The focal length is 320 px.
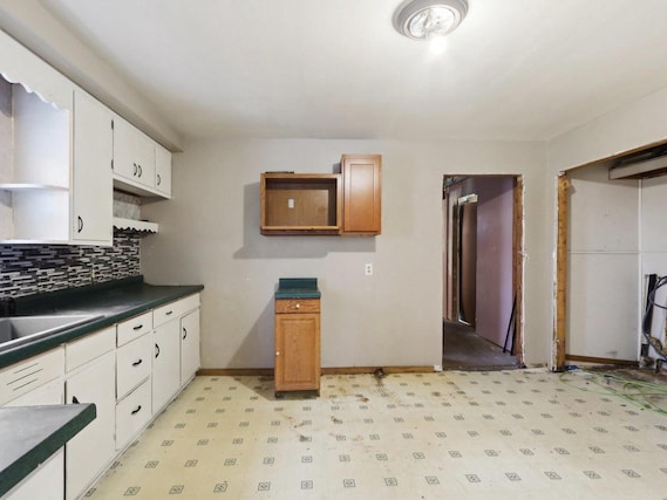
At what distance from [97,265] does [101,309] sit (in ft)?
2.89

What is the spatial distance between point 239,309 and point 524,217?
309 cm

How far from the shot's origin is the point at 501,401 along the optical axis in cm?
265

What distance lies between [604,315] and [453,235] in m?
2.54

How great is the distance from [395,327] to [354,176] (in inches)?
62.1

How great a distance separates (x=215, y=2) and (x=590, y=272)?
4.03m

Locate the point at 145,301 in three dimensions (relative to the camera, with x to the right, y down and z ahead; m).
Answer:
(-1.30, 0.36, 2.15)

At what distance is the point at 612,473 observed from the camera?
5.99 feet

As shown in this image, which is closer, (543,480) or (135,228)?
(543,480)

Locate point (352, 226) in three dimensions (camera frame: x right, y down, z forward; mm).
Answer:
(170, -220, 2955)

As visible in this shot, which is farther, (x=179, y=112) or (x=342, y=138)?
(x=342, y=138)

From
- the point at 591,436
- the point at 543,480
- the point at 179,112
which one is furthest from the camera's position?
the point at 179,112

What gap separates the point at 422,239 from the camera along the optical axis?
10.8ft

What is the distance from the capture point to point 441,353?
10.8 ft

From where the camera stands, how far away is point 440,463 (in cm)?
188

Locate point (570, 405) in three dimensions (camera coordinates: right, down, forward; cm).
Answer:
(189, 125, 259)

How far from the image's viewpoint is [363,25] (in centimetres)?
160

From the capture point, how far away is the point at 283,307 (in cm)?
265

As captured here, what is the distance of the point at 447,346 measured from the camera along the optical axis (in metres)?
4.12

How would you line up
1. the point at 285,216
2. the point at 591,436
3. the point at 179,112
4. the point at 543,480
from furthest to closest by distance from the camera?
the point at 285,216 → the point at 179,112 → the point at 591,436 → the point at 543,480

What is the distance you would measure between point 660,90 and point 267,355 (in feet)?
12.4

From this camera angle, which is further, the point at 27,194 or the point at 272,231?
the point at 272,231

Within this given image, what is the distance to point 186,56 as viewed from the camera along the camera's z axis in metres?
1.84
